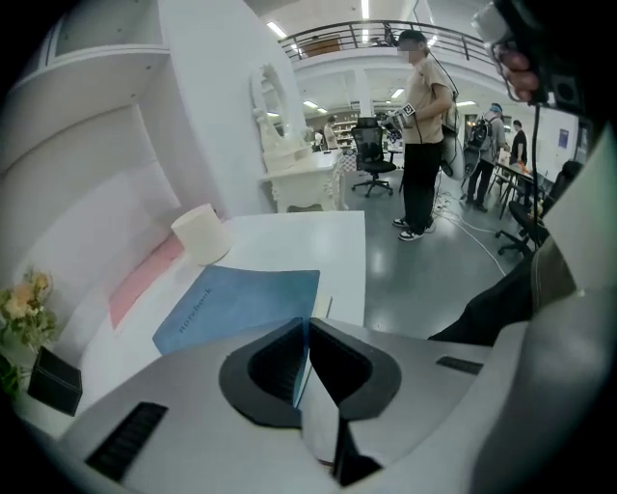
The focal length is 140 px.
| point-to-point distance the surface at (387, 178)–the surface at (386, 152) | 55.7 centimetres |
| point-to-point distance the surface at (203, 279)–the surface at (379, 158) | 260.0 centimetres |
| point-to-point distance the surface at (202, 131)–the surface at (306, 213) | 34.0 centimetres |
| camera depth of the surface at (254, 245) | 26.3 centimetres |
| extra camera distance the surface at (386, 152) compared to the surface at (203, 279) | 218.5 centimetres |
